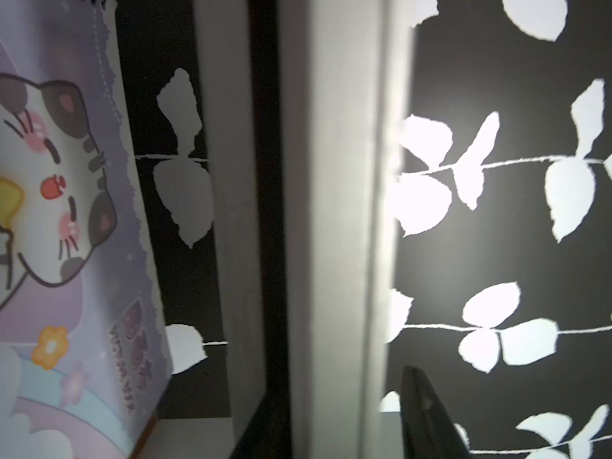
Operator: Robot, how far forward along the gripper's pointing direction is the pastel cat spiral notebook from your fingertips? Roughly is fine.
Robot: About 4 cm.
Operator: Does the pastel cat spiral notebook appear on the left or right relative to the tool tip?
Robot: Left.
